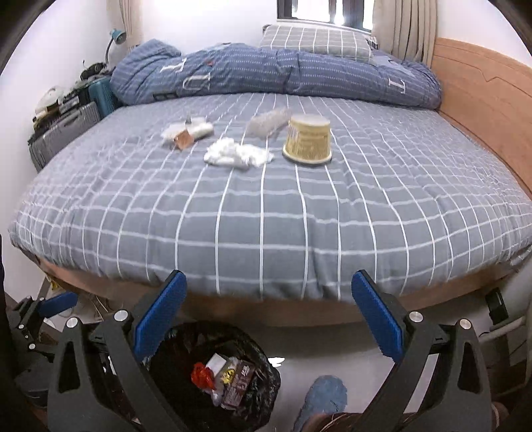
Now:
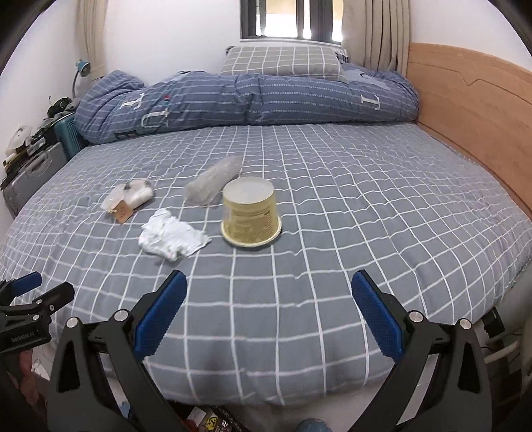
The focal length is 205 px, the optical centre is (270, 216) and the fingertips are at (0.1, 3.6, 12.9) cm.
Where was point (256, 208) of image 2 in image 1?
[318, 130]
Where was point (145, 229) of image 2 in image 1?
[211, 150]
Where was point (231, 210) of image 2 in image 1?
[297, 131]
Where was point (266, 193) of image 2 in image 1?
[325, 121]
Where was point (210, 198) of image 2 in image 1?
[269, 132]
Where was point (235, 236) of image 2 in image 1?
[298, 153]
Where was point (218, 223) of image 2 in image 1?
[277, 150]
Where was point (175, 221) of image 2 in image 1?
[238, 146]
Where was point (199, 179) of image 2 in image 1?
[261, 117]
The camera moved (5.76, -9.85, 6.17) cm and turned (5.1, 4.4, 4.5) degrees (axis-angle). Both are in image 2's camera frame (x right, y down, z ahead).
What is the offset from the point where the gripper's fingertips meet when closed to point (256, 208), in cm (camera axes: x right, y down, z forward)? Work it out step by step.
Match in image 1: (318, 130)
Lens distortion: too large to triangulate
Estimated depth ≈ 23.8 cm
Right of the camera = (x - centre x) × depth / focal length = (256 - 270) × 23.8 / 205 = -1.6 cm
Down from the camera = (y - centre y) × depth / focal length = (208 - 216) × 23.8 / 205 = -0.9 cm
Offset = (right, down, depth) - fingertips = (-1.6, -0.9, 23.8) - (0.1, 3.6, 12.9) = (-1.7, -4.5, 10.9) cm
Would closing now pinch that exact spot? no
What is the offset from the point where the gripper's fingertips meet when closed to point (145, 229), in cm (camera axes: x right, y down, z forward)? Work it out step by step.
Match in image 1: (211, 150)
Lens distortion: too large to triangulate
Estimated depth ≈ 28.2 cm
Right of the camera ≈ -19.9 cm
Down from the camera ≈ 2.1 cm
Offset = (right, down, depth) - fingertips = (-19.9, 2.1, 28.2) - (0.1, 3.6, 12.9) = (-20.0, -1.5, 15.3) cm
Would closing now pinch that exact spot? no
